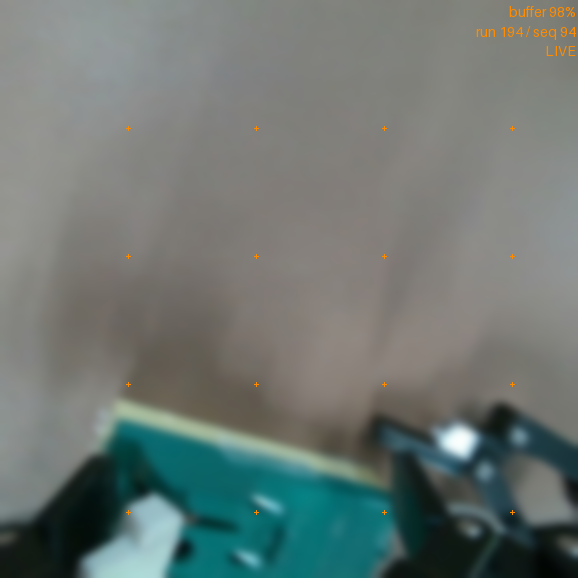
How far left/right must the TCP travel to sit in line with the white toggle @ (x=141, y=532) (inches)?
left by 1.0 in
